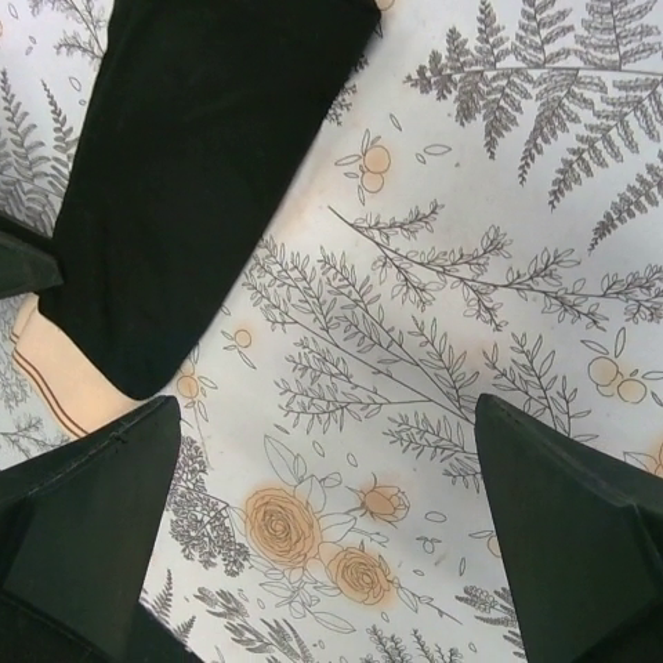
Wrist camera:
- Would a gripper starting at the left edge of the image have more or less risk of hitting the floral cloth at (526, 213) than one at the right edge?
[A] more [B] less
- B
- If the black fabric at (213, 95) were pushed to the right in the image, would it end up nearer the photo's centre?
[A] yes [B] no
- A
